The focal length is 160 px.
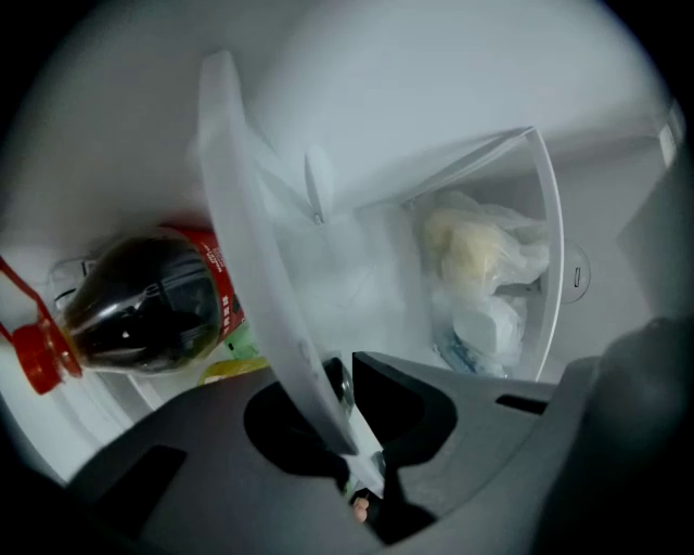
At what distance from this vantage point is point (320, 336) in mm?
360

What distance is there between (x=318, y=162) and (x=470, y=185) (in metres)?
0.33

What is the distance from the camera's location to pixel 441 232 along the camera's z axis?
254mm

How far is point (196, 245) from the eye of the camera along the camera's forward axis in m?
0.09

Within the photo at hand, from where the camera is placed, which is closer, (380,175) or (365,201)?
(380,175)

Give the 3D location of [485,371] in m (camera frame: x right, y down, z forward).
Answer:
(0.248, 0.173, 0.220)

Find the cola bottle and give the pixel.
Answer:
[140, 315]

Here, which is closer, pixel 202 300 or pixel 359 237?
pixel 202 300

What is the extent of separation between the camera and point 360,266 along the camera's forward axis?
1.132ft

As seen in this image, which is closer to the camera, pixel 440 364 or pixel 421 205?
pixel 421 205

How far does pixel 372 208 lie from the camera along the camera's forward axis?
0.33m

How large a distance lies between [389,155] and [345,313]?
30.7 cm

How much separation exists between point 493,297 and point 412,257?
191 millimetres

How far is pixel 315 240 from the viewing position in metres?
0.32

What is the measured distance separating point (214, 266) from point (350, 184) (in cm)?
15.5

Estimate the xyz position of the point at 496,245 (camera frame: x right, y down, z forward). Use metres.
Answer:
(0.211, -0.044, 0.186)

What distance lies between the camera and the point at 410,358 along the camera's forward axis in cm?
40.3

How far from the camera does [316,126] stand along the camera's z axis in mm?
67
